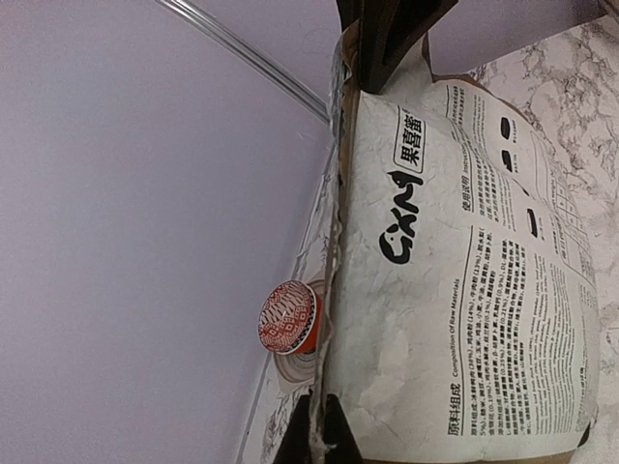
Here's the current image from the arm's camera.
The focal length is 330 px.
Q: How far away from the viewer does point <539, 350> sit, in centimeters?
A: Around 12.8 cm.
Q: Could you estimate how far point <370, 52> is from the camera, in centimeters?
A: Around 12.0 cm.
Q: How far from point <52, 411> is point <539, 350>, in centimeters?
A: Around 65.0 cm.
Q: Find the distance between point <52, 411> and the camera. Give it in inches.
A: Around 14.7 in.
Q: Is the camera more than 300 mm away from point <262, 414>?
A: Yep.
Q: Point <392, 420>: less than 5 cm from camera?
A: Nope.
